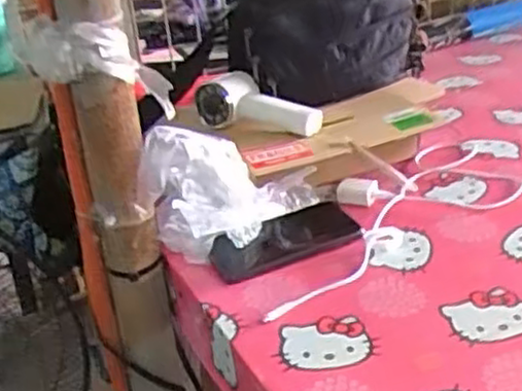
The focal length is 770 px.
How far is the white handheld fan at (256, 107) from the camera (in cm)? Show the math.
Edge pixels: (194, 99), (322, 111)
Actual span ≈ 16.0 cm
Span in the image = √((322 - 194)² + (111 - 99)²) = 129 px
Distance from the camera = focal length × actual span / span in the image = 770 × 16.0 / 129 = 95.5 cm
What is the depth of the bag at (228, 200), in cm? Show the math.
Edge pixels: (137, 198), (318, 198)
Actual span ≈ 19.4 cm
Span in the image = 318 - 137 = 181 px
Distance from the camera = focal length × actual span / span in the image = 770 × 19.4 / 181 = 82.5 cm
